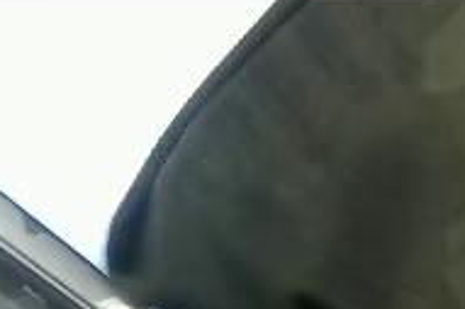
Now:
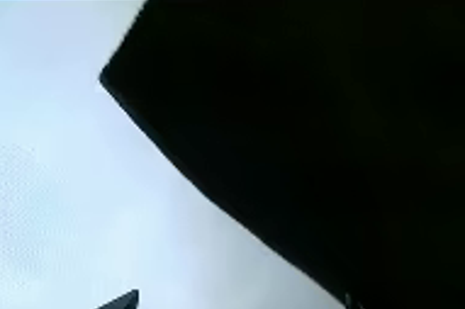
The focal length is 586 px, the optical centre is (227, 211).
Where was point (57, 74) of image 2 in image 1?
out of view
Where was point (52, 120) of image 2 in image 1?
out of view
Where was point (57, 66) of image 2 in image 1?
out of view
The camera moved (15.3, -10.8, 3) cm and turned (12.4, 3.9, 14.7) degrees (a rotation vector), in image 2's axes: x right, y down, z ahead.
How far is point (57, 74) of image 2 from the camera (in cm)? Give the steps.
In image 1: out of view, so can't triangulate
Depth by eye ≈ 18.8 cm
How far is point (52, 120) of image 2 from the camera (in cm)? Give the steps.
In image 1: out of view, so can't triangulate
Depth by eye ≈ 18.7 cm
